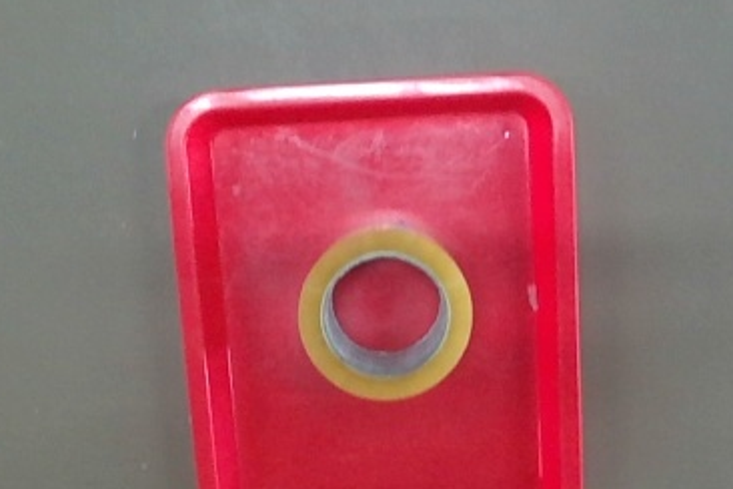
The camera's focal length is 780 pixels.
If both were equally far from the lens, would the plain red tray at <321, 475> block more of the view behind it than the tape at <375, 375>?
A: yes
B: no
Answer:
A
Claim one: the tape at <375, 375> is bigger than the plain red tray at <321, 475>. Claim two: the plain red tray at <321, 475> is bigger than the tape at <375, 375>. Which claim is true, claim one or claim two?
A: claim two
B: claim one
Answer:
A
